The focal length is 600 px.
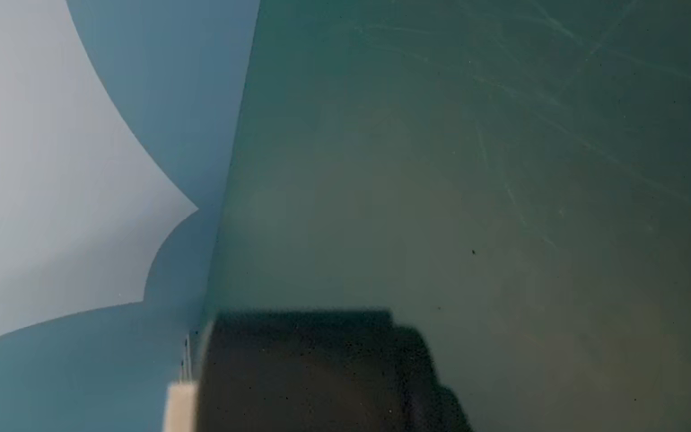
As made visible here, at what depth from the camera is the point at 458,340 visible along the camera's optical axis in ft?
0.68

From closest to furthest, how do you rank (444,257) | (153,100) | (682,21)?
(682,21) < (444,257) < (153,100)

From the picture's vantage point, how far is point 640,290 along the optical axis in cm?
13.9

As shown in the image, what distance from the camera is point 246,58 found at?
1.980ft

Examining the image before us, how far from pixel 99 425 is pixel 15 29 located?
49.2cm

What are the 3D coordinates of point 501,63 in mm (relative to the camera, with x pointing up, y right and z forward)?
(45, 49, 186)

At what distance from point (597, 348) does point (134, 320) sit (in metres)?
0.68

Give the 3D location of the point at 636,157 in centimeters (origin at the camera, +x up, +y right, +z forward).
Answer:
(1.3, 6.5, 13.9)

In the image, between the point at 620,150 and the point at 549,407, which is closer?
the point at 620,150

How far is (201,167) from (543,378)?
539 millimetres

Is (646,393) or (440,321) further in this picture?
(440,321)

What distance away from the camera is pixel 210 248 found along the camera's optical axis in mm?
718

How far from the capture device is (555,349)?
0.16 metres

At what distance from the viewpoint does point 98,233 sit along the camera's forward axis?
673 mm

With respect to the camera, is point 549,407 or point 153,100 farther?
point 153,100

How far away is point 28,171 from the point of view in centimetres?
61.3

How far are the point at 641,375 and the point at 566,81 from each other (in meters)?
0.07

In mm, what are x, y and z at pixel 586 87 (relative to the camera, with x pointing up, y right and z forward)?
(31, 61, 152)

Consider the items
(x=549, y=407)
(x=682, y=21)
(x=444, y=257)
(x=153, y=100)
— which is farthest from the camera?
(x=153, y=100)

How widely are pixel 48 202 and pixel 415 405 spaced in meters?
0.66

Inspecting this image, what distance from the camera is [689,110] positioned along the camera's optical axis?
126 millimetres

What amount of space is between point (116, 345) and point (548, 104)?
2.298 feet

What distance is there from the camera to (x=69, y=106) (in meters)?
0.59
